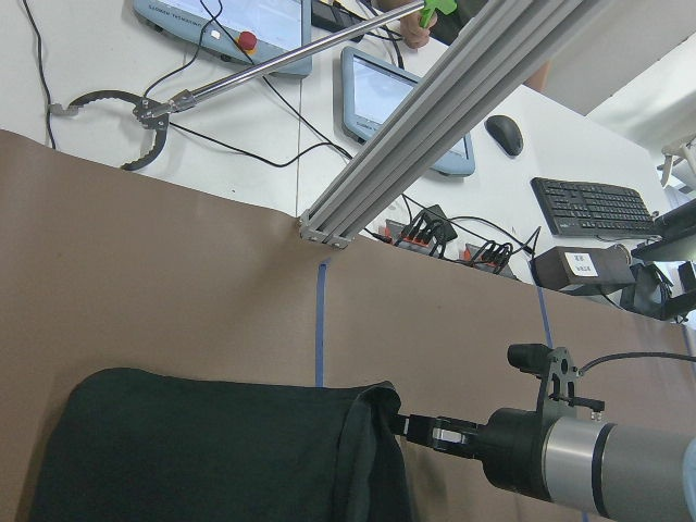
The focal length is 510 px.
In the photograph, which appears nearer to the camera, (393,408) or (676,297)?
(393,408)

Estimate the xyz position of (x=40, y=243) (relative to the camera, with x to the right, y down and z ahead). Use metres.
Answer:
(-0.293, -0.020, 0.480)

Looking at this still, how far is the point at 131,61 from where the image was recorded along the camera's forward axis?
0.76m

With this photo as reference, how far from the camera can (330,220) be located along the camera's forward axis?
1.974ft

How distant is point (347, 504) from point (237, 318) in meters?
0.22

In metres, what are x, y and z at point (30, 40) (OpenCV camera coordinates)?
(-0.435, -0.306, 0.688)

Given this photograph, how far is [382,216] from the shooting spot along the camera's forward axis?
858 millimetres

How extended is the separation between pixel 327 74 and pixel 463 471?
2.405 feet

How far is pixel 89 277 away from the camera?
0.49 m

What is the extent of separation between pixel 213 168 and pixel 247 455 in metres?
0.43

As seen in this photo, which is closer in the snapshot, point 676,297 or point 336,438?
point 336,438

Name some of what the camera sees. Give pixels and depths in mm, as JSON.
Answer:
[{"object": "aluminium post", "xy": [435, 120], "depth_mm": 458}]

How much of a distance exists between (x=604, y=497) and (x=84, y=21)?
2.867 feet

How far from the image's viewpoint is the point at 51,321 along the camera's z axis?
457 millimetres

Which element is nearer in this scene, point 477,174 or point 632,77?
point 477,174

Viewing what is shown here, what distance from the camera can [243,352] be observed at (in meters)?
0.53

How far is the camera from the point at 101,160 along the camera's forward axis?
662mm

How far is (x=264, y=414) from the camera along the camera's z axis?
50.7cm
